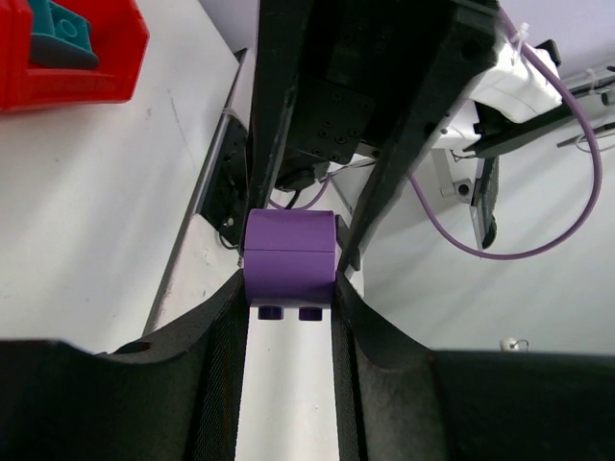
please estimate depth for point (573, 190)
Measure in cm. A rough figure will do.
102
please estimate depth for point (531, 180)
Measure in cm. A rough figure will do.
100
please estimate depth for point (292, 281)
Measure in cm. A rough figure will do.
13
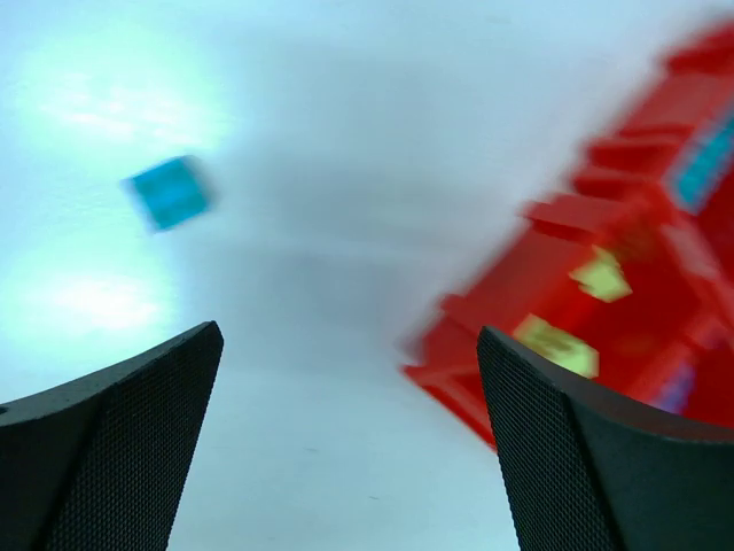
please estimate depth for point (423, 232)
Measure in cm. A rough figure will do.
30
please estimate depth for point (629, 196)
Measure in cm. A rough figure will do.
26
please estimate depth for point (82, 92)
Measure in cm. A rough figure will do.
23
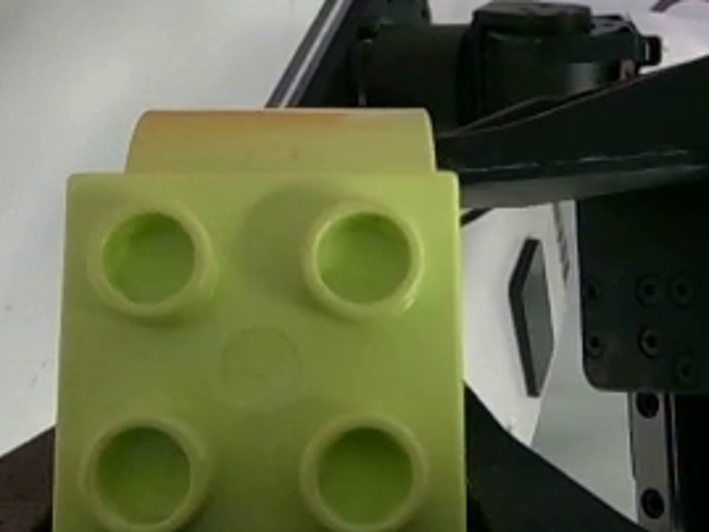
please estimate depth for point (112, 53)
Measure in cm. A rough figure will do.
36
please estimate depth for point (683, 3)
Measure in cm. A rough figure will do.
78
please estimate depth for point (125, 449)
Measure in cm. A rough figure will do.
9
